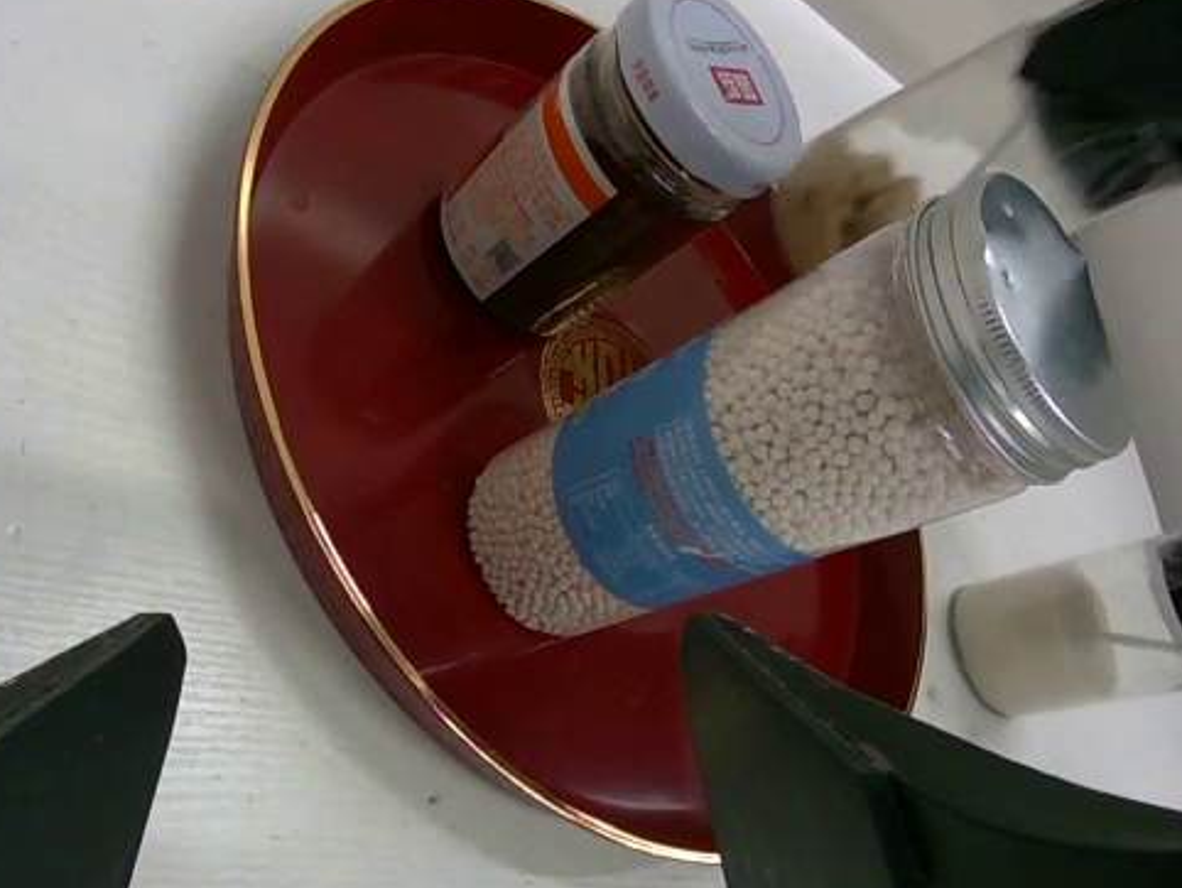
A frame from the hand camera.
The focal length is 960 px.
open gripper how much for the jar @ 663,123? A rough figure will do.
2 inches
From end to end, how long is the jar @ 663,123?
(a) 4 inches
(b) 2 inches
(a) 4 inches
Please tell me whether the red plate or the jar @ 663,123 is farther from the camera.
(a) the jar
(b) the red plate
(b) the red plate
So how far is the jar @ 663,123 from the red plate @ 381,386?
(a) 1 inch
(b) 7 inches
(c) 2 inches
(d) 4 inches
(d) 4 inches
